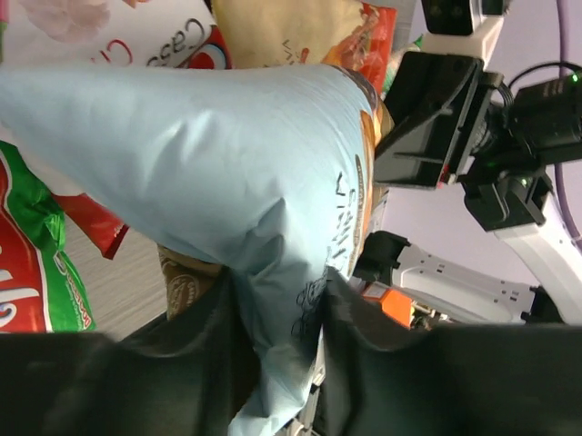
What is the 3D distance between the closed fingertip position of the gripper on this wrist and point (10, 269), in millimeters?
138

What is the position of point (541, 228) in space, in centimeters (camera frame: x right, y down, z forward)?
(27.6, 0.9, 39.1)

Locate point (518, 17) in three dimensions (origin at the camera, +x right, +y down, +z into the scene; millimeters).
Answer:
(402, -359, 625)

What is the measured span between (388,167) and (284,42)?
0.153 metres

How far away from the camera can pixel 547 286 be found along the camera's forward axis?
449 mm

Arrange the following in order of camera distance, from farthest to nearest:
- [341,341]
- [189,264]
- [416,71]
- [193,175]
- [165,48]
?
1. [416,71]
2. [165,48]
3. [189,264]
4. [193,175]
5. [341,341]

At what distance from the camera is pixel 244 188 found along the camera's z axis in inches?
4.18

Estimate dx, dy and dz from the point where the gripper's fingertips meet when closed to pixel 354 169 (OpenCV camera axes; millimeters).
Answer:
(30, -40, 1)

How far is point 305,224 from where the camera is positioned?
0.117 m

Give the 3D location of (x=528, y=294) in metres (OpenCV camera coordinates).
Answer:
(0.354, 0.112, 0.528)

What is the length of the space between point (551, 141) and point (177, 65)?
0.312m

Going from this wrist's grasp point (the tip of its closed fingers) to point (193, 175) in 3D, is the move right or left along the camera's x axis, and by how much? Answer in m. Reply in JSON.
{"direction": "left", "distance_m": 0.024}

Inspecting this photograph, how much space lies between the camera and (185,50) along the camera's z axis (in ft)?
0.681

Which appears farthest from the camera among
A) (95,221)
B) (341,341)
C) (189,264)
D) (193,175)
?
(95,221)

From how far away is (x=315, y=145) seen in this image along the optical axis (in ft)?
0.422

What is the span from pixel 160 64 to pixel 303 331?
0.162 meters

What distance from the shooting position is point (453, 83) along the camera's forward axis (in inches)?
9.97

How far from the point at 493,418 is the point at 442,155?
269mm

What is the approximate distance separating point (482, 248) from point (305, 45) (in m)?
0.688

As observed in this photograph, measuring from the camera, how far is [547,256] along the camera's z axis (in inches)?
16.44

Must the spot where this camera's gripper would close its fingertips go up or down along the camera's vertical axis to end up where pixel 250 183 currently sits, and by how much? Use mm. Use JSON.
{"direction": "up", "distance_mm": 29}

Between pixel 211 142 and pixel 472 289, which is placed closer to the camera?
pixel 211 142

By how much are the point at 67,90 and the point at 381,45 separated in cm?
41.3

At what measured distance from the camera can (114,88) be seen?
0.092 metres

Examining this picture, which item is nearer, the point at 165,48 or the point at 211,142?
the point at 211,142

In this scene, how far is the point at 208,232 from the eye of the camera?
109 millimetres

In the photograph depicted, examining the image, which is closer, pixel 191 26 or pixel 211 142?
pixel 211 142
